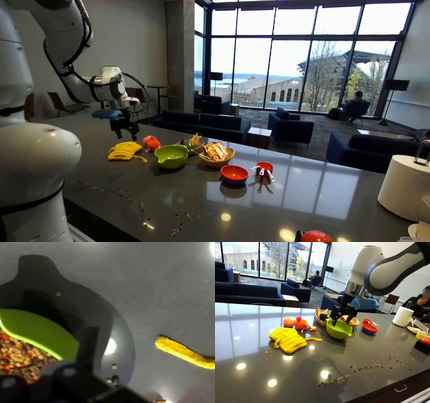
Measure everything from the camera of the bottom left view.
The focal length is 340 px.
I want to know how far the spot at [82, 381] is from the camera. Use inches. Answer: Approx. 4.4 in
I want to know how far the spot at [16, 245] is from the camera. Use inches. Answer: Approx. 13.5 in
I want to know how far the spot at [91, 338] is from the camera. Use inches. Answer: Approx. 5.7 in
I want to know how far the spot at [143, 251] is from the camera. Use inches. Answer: Approx. 13.1 in
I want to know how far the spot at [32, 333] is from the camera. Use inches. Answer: Approx. 12.5 in
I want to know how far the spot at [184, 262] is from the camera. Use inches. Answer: Approx. 13.1 in
